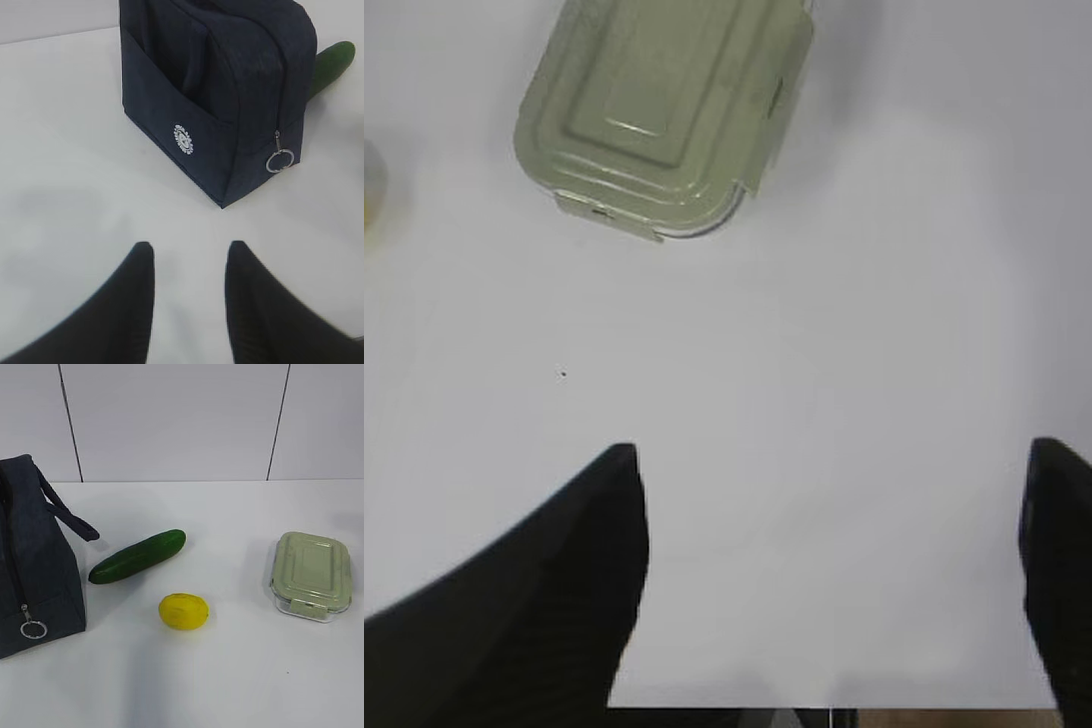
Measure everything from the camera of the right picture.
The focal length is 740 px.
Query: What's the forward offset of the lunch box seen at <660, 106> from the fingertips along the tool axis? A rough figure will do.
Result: 23 cm
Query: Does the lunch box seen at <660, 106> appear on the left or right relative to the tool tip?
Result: Left
